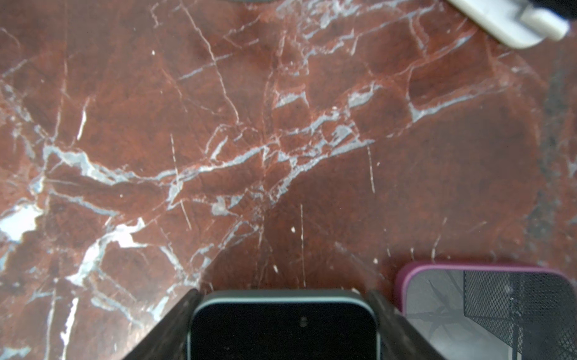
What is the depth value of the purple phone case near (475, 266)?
around 3.6in

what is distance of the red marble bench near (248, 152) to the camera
around 4.0in

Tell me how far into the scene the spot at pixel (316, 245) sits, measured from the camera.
around 3.9in

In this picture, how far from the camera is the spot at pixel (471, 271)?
around 3.6in

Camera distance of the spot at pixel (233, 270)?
around 3.9in

